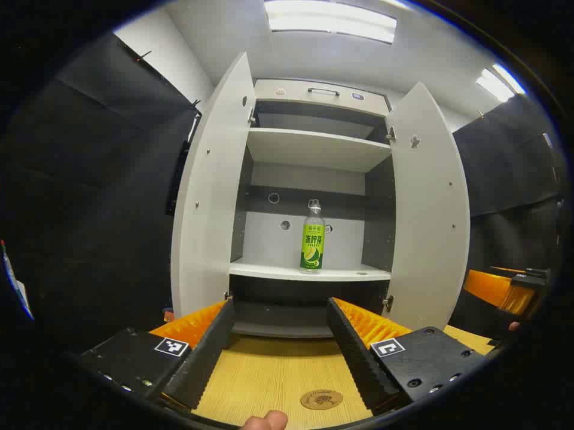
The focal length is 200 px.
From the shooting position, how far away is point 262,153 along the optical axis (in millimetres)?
667

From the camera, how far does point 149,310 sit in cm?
66.1

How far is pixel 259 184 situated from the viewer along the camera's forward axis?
732 mm

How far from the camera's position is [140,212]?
0.725 meters

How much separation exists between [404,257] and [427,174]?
0.242m

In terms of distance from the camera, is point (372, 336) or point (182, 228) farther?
point (182, 228)

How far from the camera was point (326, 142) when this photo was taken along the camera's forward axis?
0.550 metres

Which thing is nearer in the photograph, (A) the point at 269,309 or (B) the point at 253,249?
(A) the point at 269,309

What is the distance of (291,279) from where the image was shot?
16.93 inches

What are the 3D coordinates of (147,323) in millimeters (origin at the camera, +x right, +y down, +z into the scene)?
(-706, 633, 621)

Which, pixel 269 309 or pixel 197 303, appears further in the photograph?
pixel 269 309

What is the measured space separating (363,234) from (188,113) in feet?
4.682

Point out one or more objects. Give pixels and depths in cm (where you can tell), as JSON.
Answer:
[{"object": "cabinet", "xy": [314, 95], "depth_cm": 54.3}, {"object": "counter", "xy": [271, 376]}]

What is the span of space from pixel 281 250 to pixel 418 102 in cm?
73.0

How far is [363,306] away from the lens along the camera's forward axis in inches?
22.72

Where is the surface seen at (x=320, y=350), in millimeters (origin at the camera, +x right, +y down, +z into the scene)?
(114, 494, 462)

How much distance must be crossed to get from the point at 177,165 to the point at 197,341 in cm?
120.9

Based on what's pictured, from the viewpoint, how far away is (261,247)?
0.717m
